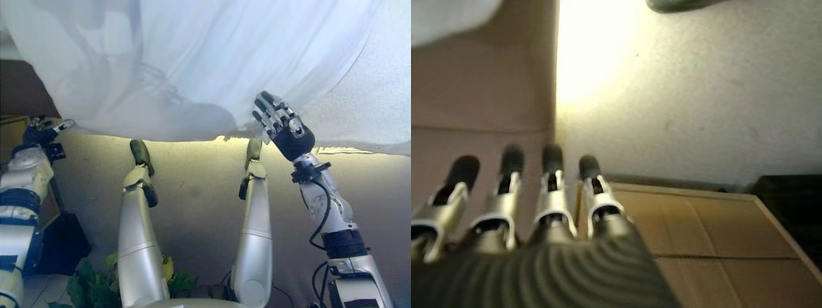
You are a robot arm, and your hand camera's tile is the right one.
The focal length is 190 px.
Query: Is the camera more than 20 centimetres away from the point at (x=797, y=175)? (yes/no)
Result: yes
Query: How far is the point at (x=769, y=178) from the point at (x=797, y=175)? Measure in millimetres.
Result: 51 millimetres
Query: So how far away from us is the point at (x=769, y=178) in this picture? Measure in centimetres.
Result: 39.9 centimetres
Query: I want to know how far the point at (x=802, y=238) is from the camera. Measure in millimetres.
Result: 319 millimetres
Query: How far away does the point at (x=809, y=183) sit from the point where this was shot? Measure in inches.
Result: 15.1 inches
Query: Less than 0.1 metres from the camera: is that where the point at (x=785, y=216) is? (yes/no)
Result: no
